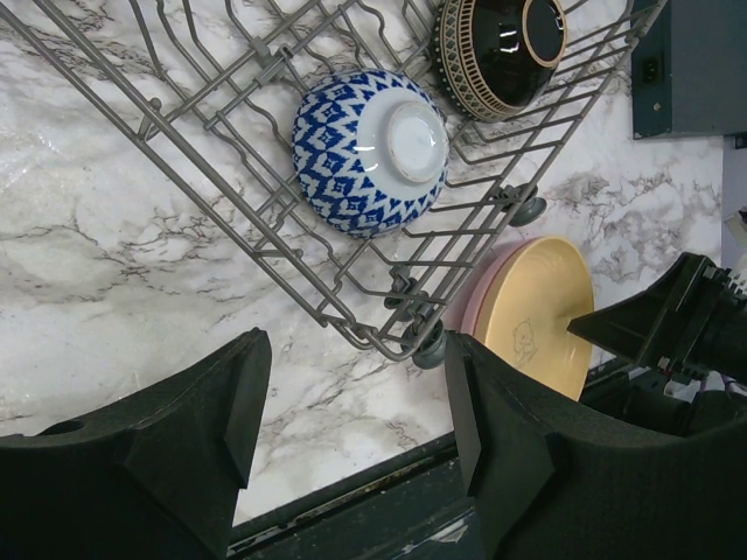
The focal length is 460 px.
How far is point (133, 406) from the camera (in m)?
0.084
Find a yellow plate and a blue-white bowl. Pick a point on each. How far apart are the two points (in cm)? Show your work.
Yellow plate: pixel (540, 291), depth ≈ 43.7 cm
Blue-white bowl: pixel (369, 133), depth ≈ 26.9 cm
Offset in the image plane ≈ 18.7 cm
Depth offset = 43.7 - 26.9 = 16.8 cm
Distance = √(offset in the image plane² + depth offset²) = √(18.7² + 16.8²) = 25.1 cm
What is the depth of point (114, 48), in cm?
25.0
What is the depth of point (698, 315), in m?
0.359
